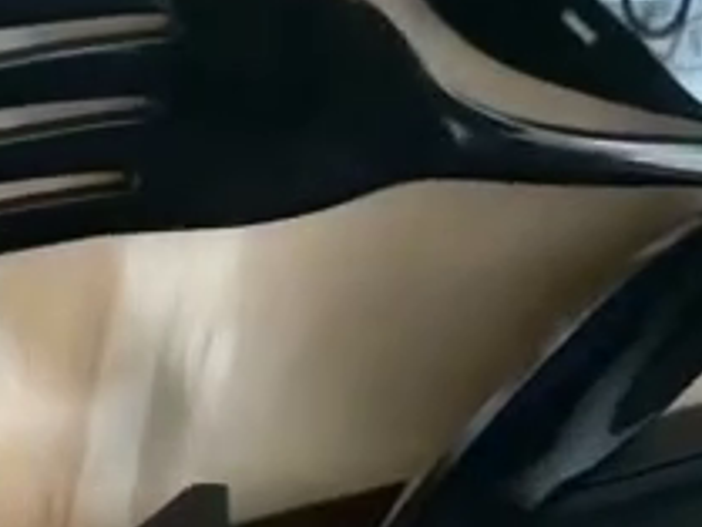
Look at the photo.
From where this photo was taken, how far away is the black plastic fork at (297, 88)?
=> I'd say 8.2 centimeters.
What distance separates the point at (196, 501) from the camera?
=> I'd say 9.8 centimeters.
The point at (357, 172) from the black plastic fork at (297, 88), distance?
=> 1.1 centimeters
From where this photo was taken, how far away is the point at (656, 132)?
=> The depth is 10.3 centimeters.
